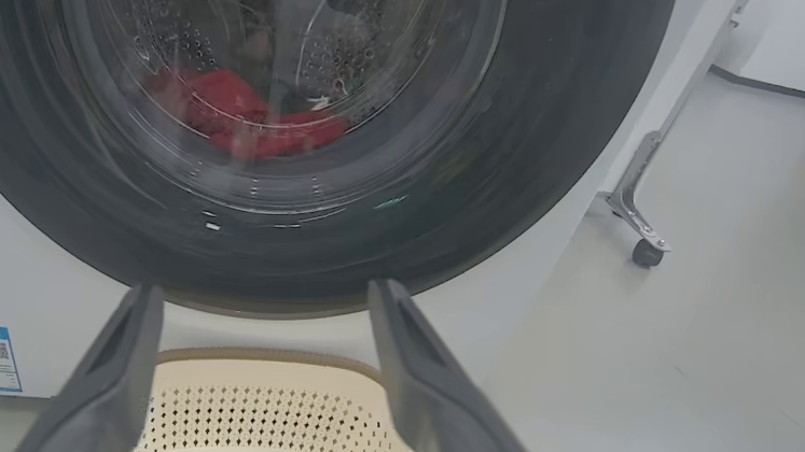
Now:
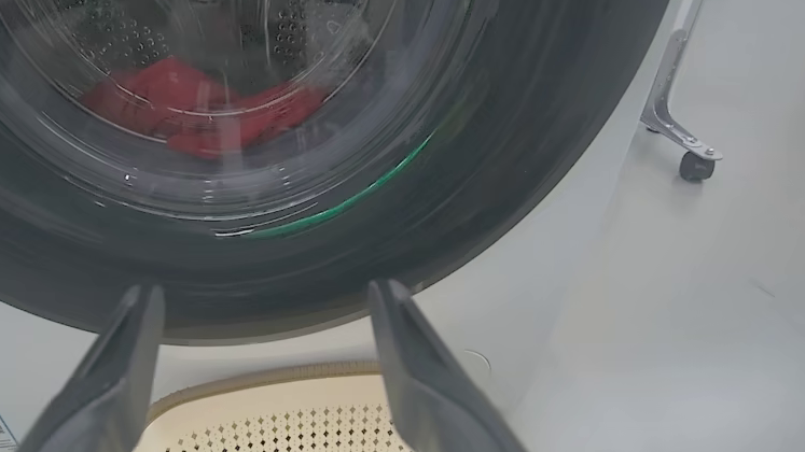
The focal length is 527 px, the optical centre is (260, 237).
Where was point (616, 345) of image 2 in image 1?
[547, 394]
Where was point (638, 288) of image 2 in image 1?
[575, 350]
